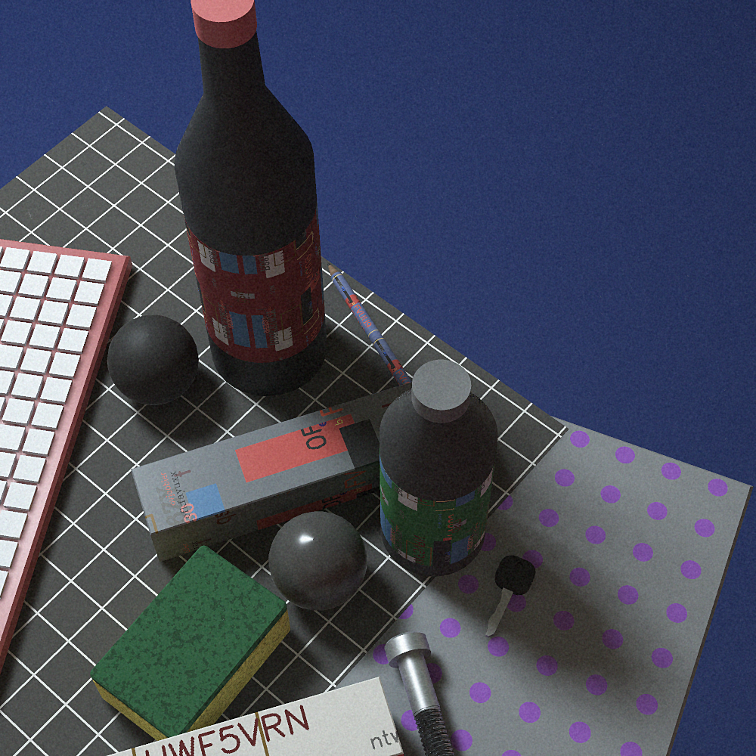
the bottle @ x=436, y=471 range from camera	72.9cm.
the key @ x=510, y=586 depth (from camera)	82.4cm.
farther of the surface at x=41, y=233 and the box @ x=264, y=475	The surface at x=41, y=233.
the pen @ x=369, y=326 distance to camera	91.6cm.
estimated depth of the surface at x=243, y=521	83.1cm.
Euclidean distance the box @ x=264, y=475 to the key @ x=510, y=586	15.9cm.
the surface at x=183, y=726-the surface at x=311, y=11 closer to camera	The surface at x=183, y=726.
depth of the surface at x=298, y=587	78.2cm.
